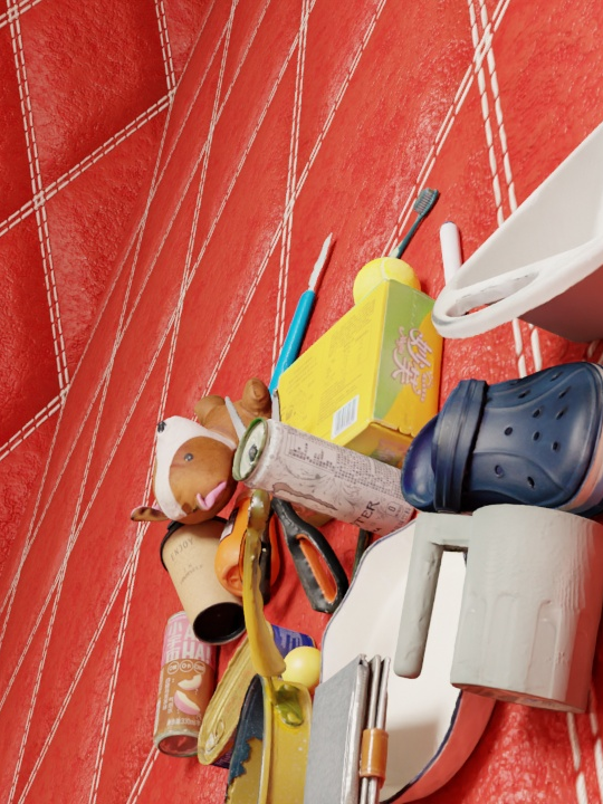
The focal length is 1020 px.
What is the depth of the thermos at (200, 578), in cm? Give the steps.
Opposite edges: (188, 525), (215, 644)
Real span across the line of sight ≈ 13.3 cm
Span in the image = √((215 − 188)² + (644 − 525)²) = 122 px
Depth = focal length × real span ÷ span in the image = 1020 × 13.3 ÷ 122 = 111.2 cm
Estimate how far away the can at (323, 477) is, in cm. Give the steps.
Opposite edges: (237, 446), (412, 511)
Real span across the line of sight ≈ 15.3 cm
Span in the image = √((412 − 237)² + (511 − 446)²) = 187 px
Depth = focal length × real span ÷ span in the image = 1020 × 15.3 ÷ 187 = 83.5 cm
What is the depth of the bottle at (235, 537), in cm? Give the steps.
Opposite edges: (252, 494), (222, 586)
Real span across the line of sight ≈ 10.2 cm
Span in the image = √((252 − 222)² + (586 − 494)²) = 97 px
Depth = focal length × real span ÷ span in the image = 1020 × 10.2 ÷ 97 = 107.3 cm
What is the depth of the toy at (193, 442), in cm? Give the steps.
Opposite edges: (251, 377), (184, 524)
Real span across the line of sight ≈ 17.6 cm
Span in the image = √((251 − 184)² + (524 − 377)²) = 162 px
Depth = focal length × real span ÷ span in the image = 1020 × 17.6 ÷ 162 = 110.8 cm
